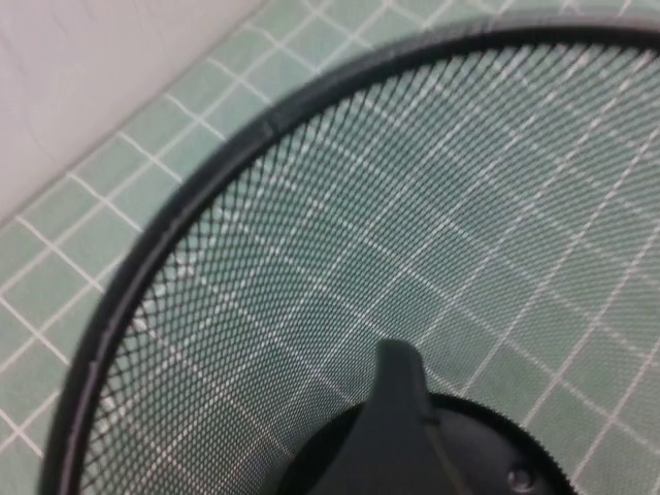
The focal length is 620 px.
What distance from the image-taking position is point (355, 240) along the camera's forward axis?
1.458 ft

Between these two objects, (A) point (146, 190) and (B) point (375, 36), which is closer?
(A) point (146, 190)

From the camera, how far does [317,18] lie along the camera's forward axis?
0.541 m

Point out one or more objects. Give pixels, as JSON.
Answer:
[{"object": "basket", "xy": [198, 176]}]

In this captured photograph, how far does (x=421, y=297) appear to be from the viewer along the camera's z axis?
0.424m

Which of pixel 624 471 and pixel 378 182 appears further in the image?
pixel 378 182

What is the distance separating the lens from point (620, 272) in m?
0.430

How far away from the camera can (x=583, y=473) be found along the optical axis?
373mm

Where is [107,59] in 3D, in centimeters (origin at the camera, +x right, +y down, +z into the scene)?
(-15.5, -14.0, 44.5)

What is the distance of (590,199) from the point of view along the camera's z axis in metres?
0.457

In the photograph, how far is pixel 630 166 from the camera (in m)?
0.468

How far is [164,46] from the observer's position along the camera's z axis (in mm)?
483

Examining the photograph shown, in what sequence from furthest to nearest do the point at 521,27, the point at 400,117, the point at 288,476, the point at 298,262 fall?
1. the point at 400,117
2. the point at 298,262
3. the point at 288,476
4. the point at 521,27

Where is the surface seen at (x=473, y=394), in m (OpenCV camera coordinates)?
(0.093, 0.087, 0.394)

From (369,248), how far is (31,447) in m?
0.251

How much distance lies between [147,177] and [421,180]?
0.674ft

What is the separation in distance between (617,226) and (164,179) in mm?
331
